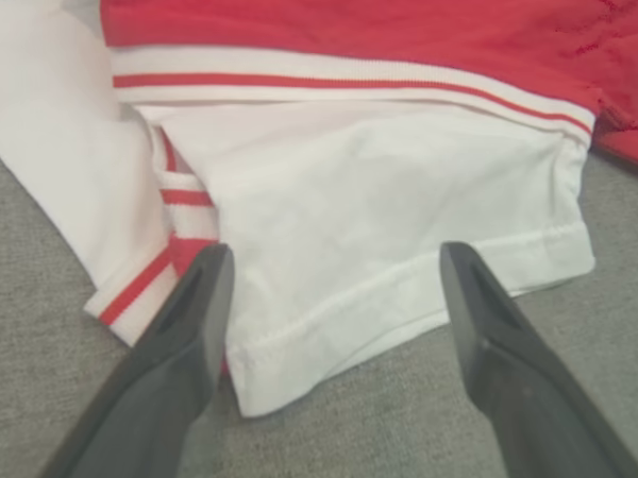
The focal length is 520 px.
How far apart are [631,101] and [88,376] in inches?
8.63

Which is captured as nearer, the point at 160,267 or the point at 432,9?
the point at 160,267

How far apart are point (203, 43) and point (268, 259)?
7.5 centimetres

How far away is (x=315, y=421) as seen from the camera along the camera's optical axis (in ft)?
0.46

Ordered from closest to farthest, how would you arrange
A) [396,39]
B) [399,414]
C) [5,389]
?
[5,389] → [399,414] → [396,39]

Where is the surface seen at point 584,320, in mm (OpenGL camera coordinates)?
(94, -29, -180)

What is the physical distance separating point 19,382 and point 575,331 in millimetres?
167

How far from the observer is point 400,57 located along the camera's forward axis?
17.8 centimetres

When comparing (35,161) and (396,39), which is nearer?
(35,161)

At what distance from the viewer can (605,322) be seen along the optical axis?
182mm

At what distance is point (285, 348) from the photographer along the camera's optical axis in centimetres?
12.9

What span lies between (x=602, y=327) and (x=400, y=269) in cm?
8.3

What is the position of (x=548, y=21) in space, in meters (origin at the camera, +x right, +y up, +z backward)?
(0.090, 0.085, -0.196)

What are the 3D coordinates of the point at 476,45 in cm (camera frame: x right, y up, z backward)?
(5.7, 7.1, -18.4)

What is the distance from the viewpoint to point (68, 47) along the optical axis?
18.2 cm

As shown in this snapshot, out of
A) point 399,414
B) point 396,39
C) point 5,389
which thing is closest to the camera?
point 5,389

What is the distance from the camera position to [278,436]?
0.448 ft

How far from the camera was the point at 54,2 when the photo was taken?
195 mm

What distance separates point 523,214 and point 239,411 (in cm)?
10.8

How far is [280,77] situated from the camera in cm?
16.6

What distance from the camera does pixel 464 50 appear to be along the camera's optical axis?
7.20 inches

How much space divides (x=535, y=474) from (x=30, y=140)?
0.513ft

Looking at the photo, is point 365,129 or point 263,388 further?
point 365,129
